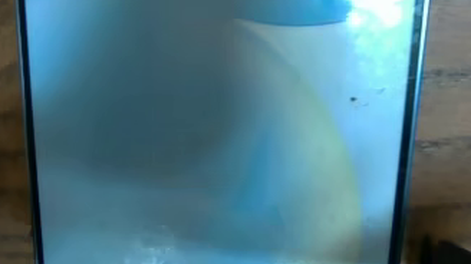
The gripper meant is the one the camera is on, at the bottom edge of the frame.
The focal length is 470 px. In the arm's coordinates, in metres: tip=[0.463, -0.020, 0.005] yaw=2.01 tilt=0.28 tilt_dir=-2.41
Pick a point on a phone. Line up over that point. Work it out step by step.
Phone: at (223, 9)
Spot straight below the gripper: (205, 254)
Error right in the image ≈ 0.003 m
Error up in the image ≈ 0.051 m
Image right, in the arm's axes = (cos(yaw), sin(yaw)) = (cos(2.01), sin(2.01)) = (-0.425, 0.905)
Image up, in the arm's axes = (-sin(yaw), cos(yaw)) = (-0.905, -0.425)
Move = error right × image right + error up × image up = 0.003 × (-0.425, 0.905) + 0.051 × (-0.905, -0.425) = (-0.047, -0.019) m
Target = tip + move = (0.463, -0.020) + (-0.047, -0.019) = (0.416, -0.039) m
Length of the move = √((-0.047)² + (-0.019)²) = 0.051 m
Lined up already (within 0.02 m)? 0.051 ≥ 0.02, so no
